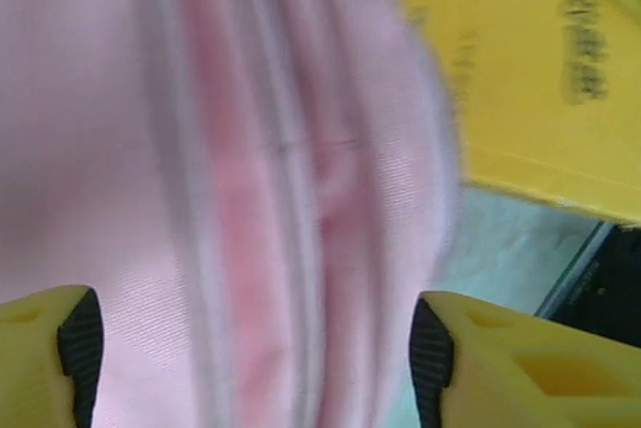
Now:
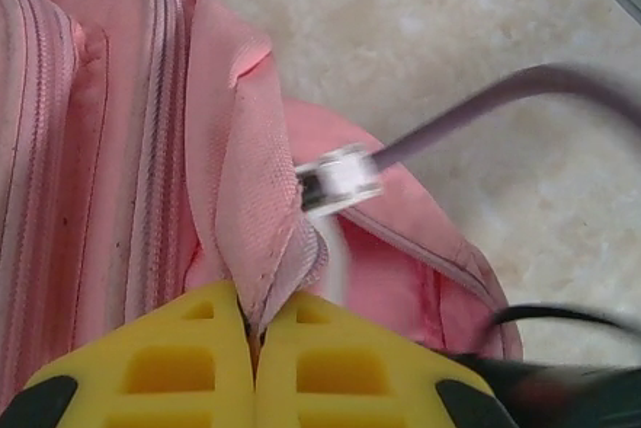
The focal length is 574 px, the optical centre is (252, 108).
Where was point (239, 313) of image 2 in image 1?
on the gripper
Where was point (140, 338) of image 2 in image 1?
on the gripper
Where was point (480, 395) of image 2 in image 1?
on the gripper
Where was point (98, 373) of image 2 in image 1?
on the gripper
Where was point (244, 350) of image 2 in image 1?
on the gripper
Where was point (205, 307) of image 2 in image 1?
on the gripper
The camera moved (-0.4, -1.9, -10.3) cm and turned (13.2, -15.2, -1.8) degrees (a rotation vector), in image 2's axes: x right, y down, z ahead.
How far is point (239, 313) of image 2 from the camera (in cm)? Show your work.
Match in image 1: it moves with the camera, so can't triangulate
Estimated depth ≈ 8.1 cm
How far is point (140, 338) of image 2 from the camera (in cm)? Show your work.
Match in image 1: it moves with the camera, so can't triangulate
Estimated depth ≈ 7.3 cm
